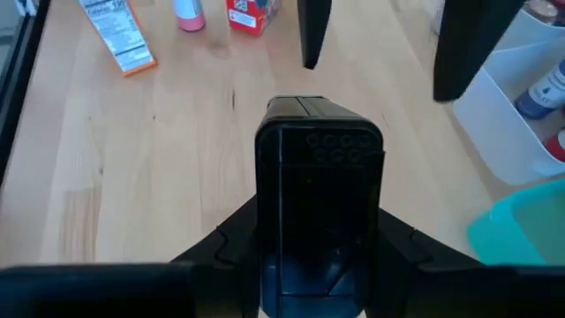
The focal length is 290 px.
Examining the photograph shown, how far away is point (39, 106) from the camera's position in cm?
31.7

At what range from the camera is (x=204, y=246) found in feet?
0.214

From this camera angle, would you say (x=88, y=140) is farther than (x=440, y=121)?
No

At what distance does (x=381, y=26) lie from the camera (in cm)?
39.0

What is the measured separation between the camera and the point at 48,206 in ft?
0.875

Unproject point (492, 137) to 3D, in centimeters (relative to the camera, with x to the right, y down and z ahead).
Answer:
(20.9, -2.0, 28.2)

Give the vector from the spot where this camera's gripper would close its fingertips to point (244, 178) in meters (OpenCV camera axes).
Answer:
(-0.047, 0.002, 0.175)

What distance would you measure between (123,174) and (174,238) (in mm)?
87

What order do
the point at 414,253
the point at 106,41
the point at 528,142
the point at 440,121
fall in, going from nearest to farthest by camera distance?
the point at 414,253, the point at 528,142, the point at 106,41, the point at 440,121

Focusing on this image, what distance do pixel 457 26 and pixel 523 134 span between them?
211mm

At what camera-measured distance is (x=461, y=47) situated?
9.4 cm

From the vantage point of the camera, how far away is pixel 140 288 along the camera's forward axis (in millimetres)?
34

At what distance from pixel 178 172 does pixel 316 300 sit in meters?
0.238

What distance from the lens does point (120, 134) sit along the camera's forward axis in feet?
0.992

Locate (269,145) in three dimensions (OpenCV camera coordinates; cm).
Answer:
(-0.3, -0.3, 6.8)

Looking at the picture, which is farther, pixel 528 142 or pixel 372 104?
pixel 372 104

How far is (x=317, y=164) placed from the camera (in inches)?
2.70

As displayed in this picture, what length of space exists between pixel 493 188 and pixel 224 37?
353 millimetres

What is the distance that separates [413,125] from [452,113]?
52 millimetres

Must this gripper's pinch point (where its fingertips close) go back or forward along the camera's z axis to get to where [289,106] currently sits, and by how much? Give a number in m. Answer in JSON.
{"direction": "back", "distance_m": 0.024}

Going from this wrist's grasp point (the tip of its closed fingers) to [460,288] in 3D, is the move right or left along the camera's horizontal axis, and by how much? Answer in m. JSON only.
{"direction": "right", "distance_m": 0.018}

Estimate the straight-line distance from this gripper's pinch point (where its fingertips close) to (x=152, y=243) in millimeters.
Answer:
199

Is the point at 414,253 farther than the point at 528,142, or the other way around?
the point at 528,142

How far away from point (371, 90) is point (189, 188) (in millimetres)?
232

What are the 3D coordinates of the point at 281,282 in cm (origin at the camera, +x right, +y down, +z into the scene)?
(0.0, 3.3, 7.5)

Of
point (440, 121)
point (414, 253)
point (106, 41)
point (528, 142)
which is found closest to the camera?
point (414, 253)

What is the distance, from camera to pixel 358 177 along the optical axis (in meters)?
0.069
